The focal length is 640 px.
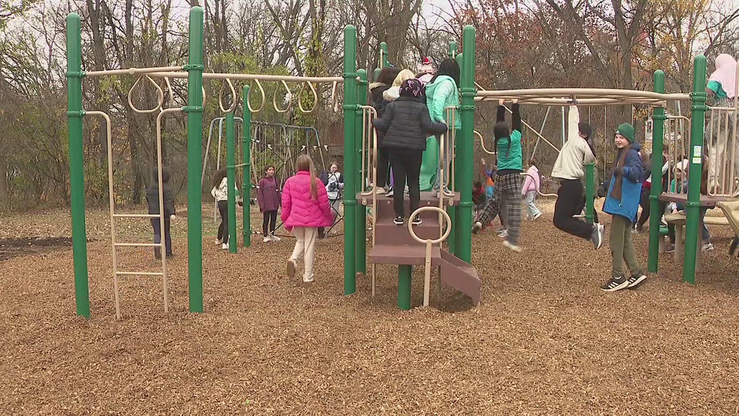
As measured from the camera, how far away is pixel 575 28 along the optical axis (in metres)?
18.9

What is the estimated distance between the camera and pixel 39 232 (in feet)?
39.6

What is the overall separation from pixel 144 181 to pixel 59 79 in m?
3.76

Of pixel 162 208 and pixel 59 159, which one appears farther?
pixel 59 159

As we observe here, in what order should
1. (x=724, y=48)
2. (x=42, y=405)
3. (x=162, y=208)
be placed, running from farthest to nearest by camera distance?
1. (x=724, y=48)
2. (x=162, y=208)
3. (x=42, y=405)

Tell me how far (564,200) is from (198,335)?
387cm

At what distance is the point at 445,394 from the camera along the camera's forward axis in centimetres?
354

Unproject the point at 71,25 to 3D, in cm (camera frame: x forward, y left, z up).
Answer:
(490, 227, 139)

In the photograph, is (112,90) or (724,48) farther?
(724,48)

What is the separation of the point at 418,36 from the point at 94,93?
10231 millimetres

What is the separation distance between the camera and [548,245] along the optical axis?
8977 mm

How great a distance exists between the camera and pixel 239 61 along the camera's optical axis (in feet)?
62.9

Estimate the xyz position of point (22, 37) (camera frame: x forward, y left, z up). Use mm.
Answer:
(18250, 9837, 4823)

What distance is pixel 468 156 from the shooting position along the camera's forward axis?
5.64 m

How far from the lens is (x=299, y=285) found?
6.59 m

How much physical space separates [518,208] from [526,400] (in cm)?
381

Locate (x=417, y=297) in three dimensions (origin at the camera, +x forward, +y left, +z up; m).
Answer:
(5.96, -0.44, -0.83)

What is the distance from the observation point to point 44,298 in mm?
6086

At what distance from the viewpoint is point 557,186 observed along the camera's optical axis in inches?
743

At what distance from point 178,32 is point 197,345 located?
17.2 metres

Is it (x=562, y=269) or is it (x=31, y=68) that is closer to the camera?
(x=562, y=269)

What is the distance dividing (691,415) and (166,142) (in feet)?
61.6

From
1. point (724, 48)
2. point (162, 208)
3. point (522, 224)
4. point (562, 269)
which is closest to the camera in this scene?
point (162, 208)
